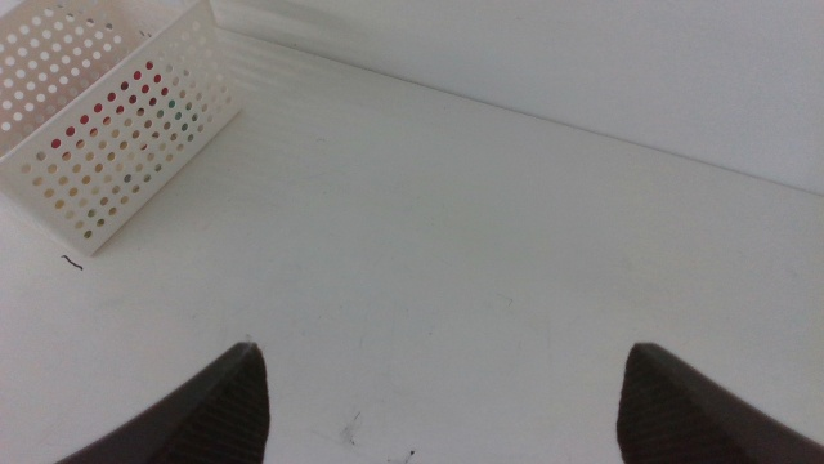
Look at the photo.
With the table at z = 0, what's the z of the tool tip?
13.3 inches
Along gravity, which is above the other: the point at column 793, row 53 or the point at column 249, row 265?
The point at column 793, row 53
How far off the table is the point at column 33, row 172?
4.7 inches
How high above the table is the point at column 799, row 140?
2.4 inches
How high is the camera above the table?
17.8 inches
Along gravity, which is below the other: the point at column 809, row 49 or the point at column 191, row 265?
The point at column 191, row 265
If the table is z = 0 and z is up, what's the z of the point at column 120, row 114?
4.2 inches
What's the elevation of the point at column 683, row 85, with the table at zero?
3.3 inches
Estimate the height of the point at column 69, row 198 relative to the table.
2.9 inches
